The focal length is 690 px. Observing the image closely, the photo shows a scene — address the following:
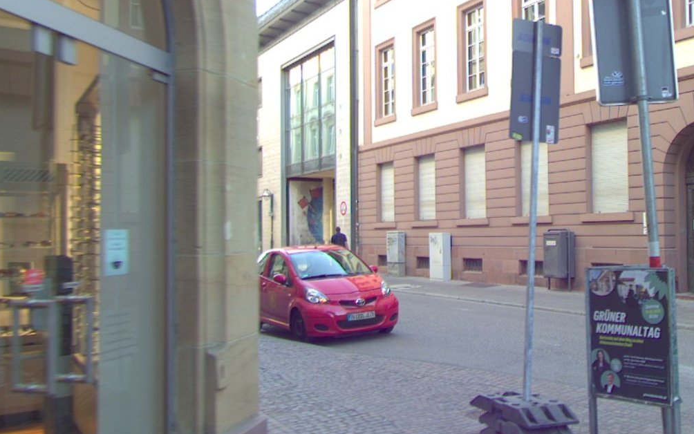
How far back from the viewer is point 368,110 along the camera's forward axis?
87.4ft

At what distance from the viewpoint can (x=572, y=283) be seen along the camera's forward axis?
651 inches

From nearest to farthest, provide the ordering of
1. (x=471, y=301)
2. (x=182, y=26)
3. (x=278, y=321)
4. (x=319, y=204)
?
(x=182, y=26) → (x=278, y=321) → (x=471, y=301) → (x=319, y=204)

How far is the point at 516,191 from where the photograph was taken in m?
18.8

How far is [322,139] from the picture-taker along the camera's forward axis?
31143 millimetres

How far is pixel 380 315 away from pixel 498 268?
31.7ft

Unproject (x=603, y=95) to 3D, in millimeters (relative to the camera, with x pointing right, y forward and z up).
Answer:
(1780, 4572, 818)

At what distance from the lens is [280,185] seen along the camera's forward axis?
3505cm

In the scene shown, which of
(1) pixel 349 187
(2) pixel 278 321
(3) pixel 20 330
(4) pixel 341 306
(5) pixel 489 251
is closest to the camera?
(3) pixel 20 330

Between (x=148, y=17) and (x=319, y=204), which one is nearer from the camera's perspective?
(x=148, y=17)

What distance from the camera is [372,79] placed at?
26.4 metres

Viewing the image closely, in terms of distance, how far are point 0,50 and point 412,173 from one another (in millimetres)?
17654

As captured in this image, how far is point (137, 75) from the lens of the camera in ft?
12.0

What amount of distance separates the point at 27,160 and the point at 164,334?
5.47 m

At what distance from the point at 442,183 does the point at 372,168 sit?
4801mm

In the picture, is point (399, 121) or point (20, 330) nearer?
point (20, 330)

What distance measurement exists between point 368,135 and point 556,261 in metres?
11.7

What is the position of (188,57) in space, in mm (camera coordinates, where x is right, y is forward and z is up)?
(-763, 3517, 758)

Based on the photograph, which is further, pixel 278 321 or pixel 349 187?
pixel 349 187

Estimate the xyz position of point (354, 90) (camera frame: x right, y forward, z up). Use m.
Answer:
(0.40, 28.22, 4.97)

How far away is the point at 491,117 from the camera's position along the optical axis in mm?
19503

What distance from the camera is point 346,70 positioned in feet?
93.5

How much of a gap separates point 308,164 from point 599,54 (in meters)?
28.0
